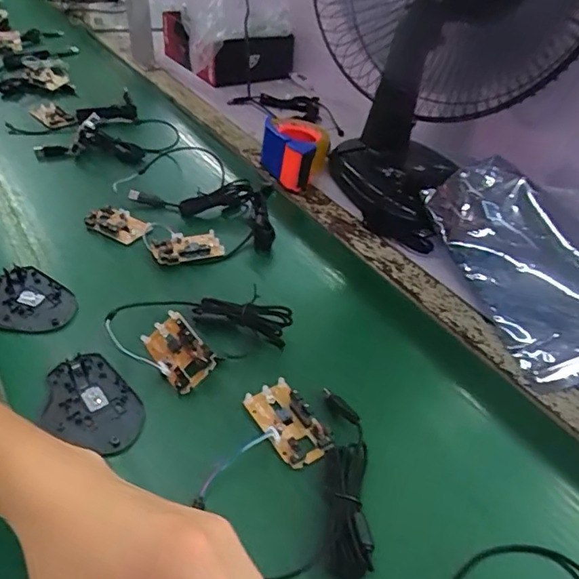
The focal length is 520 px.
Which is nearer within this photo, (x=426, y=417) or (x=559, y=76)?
(x=426, y=417)

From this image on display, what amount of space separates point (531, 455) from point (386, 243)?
0.310 metres

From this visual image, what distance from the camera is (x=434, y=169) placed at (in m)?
0.739

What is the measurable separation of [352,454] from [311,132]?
1.827 feet

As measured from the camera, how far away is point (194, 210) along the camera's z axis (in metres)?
0.693

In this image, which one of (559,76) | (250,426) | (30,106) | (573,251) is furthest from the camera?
(30,106)

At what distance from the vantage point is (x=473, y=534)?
425mm

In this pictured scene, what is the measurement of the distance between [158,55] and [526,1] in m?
0.954

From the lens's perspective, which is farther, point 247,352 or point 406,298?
point 406,298

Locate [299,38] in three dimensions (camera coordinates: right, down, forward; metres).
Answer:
(0.021, -0.533, 1.102)

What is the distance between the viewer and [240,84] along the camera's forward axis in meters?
1.089

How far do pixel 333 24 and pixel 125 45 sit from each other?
863mm

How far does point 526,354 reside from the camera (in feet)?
1.700

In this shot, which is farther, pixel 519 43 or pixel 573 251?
pixel 519 43

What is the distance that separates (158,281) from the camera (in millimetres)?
601

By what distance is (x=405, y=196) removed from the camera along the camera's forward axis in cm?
68.6

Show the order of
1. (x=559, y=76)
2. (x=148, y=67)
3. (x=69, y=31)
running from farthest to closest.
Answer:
(x=69, y=31) → (x=148, y=67) → (x=559, y=76)

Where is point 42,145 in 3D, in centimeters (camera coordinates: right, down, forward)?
(-39.0, -22.7, 81.7)

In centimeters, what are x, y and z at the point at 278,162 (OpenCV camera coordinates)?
(-1.6, -19.2, 78.1)

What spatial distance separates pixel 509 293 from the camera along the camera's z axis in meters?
0.569

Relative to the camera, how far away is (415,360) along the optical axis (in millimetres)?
514

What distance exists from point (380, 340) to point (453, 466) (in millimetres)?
139

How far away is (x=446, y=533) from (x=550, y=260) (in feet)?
1.056
